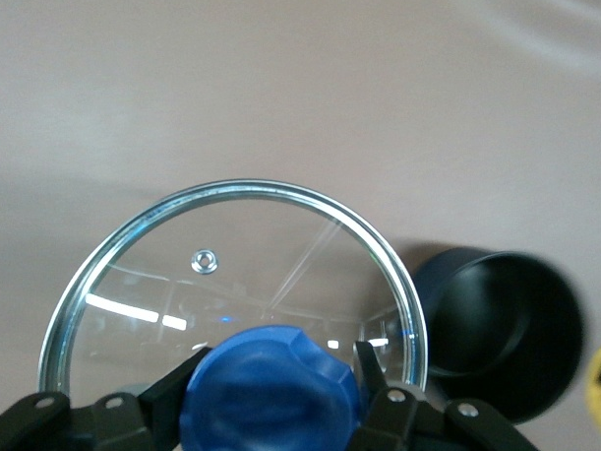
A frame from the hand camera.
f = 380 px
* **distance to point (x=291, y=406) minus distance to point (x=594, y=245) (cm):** -31.9
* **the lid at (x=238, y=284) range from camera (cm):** 40.0
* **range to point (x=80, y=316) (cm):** 17.0
